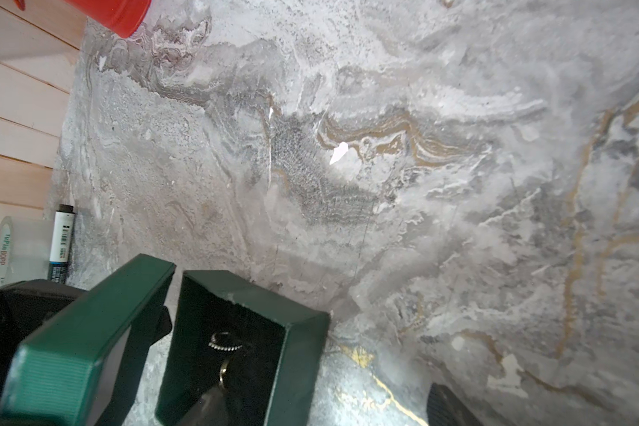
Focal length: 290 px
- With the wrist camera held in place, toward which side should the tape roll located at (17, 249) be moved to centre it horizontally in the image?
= right
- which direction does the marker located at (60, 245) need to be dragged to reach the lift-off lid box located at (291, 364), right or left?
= right
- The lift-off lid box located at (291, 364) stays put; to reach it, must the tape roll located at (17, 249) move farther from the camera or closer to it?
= closer
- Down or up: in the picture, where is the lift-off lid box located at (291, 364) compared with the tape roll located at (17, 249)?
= down
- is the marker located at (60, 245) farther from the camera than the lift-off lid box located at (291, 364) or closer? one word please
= farther
